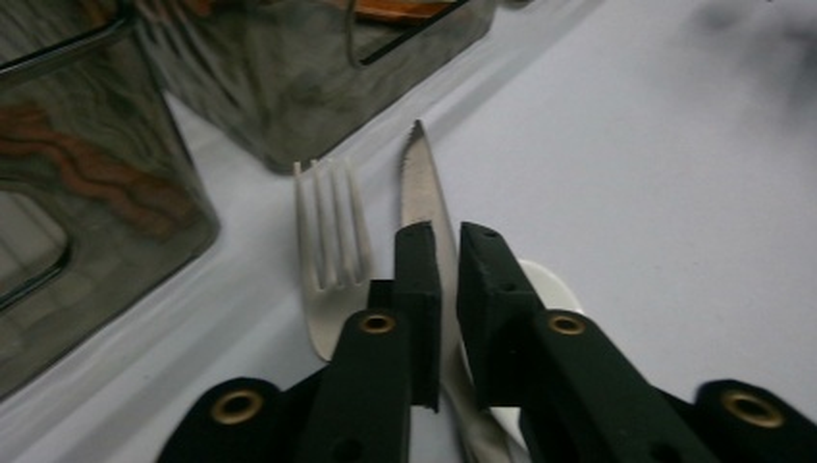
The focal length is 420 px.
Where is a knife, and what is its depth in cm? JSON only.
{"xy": [480, 431], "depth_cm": 10.9}
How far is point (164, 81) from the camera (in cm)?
16.9
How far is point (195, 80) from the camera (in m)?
0.15
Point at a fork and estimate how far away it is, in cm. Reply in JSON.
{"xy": [336, 255], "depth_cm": 14.2}
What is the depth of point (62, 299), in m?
0.10
